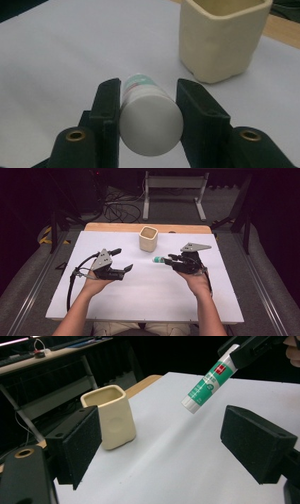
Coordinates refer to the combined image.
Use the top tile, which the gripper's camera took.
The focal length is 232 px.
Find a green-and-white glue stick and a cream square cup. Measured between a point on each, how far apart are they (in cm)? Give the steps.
Green-and-white glue stick: at (149, 119), depth ≈ 8.3 cm
Cream square cup: at (221, 28), depth ≈ 24.4 cm
Offset across the image ≈ 11.8 cm
Depth offset = 24.4 − 8.3 = 16.1 cm
Distance = √(offset across the image² + depth offset²) = √(11.8² + 16.1²) = 20.0 cm
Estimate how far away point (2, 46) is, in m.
0.438
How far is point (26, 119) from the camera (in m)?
0.313
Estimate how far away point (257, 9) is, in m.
0.241
